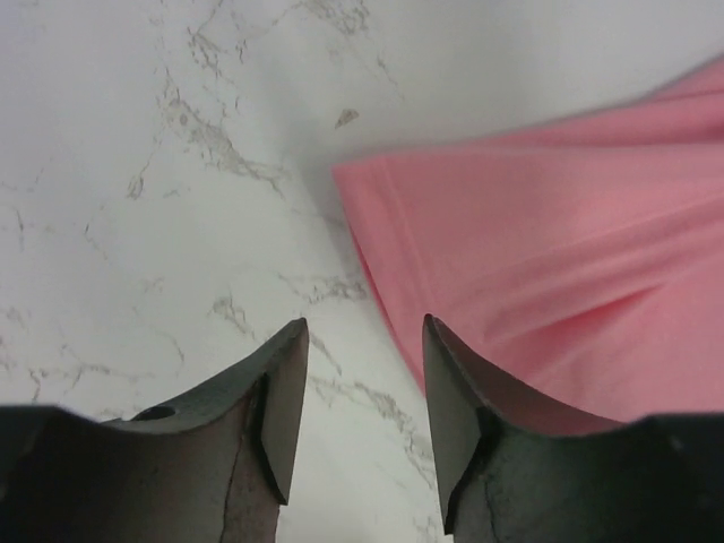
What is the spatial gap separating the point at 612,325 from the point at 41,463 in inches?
8.70

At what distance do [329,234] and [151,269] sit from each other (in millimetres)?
97

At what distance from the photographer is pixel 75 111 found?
21.5cm

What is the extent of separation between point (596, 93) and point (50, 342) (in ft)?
1.002

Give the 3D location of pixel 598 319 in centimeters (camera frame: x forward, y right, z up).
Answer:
(20.5, 10.7, -2.2)

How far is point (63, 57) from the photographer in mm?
209

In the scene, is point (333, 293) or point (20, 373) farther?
point (20, 373)

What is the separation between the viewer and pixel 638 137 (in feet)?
0.604

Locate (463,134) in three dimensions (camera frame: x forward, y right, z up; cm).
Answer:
(19.4, 4.2, 6.1)

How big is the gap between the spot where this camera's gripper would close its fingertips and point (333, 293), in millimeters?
73

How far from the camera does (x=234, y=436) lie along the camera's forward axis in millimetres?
71

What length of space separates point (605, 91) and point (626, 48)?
0.017m

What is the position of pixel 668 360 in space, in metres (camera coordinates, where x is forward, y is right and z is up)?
(0.206, 0.141, -0.041)

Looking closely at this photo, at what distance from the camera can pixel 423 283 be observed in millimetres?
211

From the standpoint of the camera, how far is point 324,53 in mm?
194

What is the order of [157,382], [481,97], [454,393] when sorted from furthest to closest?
[157,382] → [481,97] → [454,393]

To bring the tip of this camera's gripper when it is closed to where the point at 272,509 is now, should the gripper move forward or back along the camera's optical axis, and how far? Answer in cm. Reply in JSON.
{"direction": "back", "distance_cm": 5.1}

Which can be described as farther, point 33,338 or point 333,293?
point 33,338

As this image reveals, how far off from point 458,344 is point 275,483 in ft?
0.188

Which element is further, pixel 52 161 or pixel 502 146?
pixel 52 161

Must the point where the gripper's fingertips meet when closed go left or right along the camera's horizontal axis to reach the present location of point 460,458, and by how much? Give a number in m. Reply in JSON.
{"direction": "right", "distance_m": 0.021}

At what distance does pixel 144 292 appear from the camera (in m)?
0.233

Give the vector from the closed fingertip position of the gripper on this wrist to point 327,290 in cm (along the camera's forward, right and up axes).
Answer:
(7.0, -1.9, 1.0)

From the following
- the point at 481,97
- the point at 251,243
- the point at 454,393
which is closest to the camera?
the point at 454,393

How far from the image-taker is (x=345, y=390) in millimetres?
232

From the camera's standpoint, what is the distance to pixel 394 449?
23.6 cm

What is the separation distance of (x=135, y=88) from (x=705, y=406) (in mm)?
310
